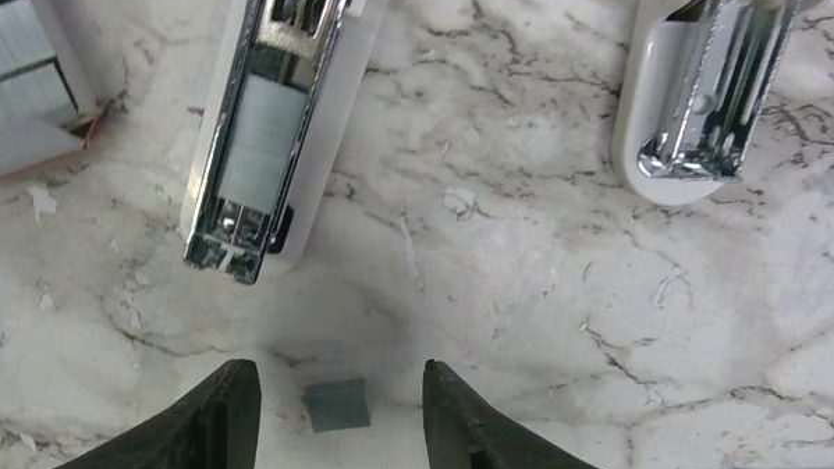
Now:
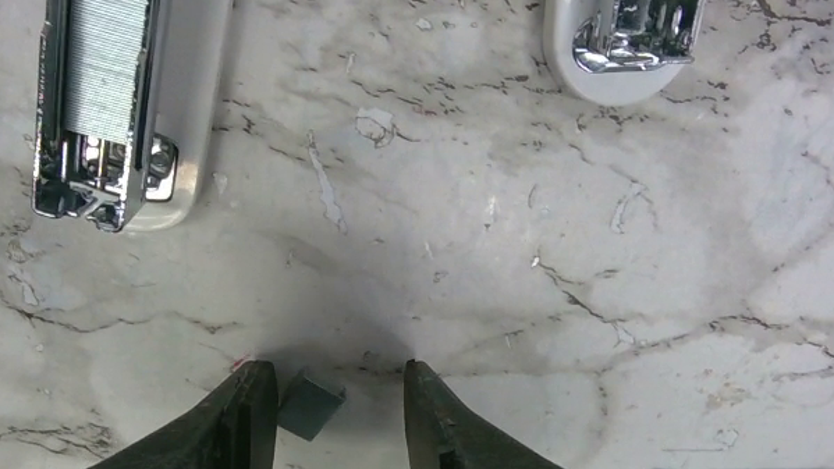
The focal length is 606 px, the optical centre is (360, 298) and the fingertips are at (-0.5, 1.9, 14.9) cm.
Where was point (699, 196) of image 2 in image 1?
[731, 283]
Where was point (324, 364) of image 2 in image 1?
[385, 400]
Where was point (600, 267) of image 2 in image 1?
[639, 336]
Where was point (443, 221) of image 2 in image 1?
[507, 286]
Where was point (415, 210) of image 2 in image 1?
[484, 275]
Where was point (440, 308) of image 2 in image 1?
[496, 360]
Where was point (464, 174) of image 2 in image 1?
[530, 248]
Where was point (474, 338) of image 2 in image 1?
[521, 388]
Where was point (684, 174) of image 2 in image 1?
[720, 263]
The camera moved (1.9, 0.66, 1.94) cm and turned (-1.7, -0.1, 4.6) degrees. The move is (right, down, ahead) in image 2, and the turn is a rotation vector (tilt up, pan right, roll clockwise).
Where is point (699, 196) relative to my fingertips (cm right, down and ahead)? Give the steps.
Same point in image 1: (731, 283)
Lens distortion: small
With the camera's turn undone = (731, 283) rotated by (1.7, 0.1, -4.6) degrees = (730, 235)
Disparity in y = 235 − 196 = 39 px
Pixels from centre = 235 − 298 = -63 px
Depth = (focal length × move down − pixels from centre × move ahead) ÷ disparity = (606 × 0.66 − (-63) × 1.94) ÷ 39 = (399.96 − (-122.22)) ÷ 39 = 522.18 ÷ 39 = 13.4 cm
Right of the camera = (x − centre x) × depth ÷ focal length = (699 − 360) × 13.4 ÷ 606 = 7.5 cm
Down from the camera = (y − centre y) × depth ÷ focal length = (196 − 298) × 13.4 ÷ 606 = -2.3 cm
From the fingertips = (right, down, depth) − fingertips = (7.5, -2.3, 13.4) − (-0.5, 1.9, 14.9) = (8.0, -4.2, -1.5) cm
Would the fingertips close on that exact spot? no
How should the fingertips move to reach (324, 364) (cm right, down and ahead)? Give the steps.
Same point in image 1: (385, 400)
Lens distortion: small
With the camera's turn undone = (385, 400) rotated by (1.7, 0.1, -4.6) degrees = (393, 379)
Disparity in x = 393 − 324 = 69 px
Pixels from centre = 393 − 360 = 33 px
Depth = (focal length × move right − pixels from centre × move ahead) ÷ disparity = (606 × 1.9 − 33 × 1.94) ÷ 69 = (1151.4 − 64.02) ÷ 69 = 1087.38 ÷ 69 = 15.8 cm
Right of the camera = (x − centre x) × depth ÷ focal length = (324 − 360) × 15.8 ÷ 606 = -0.9 cm
Down from the camera = (y − centre y) × depth ÷ focal length = (364 − 298) × 15.8 ÷ 606 = 1.7 cm
From the fingertips = (right, down, depth) − fingertips = (-0.9, 1.7, 15.8) − (-0.5, 1.9, 14.9) = (-0.4, -0.2, 0.9) cm
Would the fingertips close on that exact spot? maybe
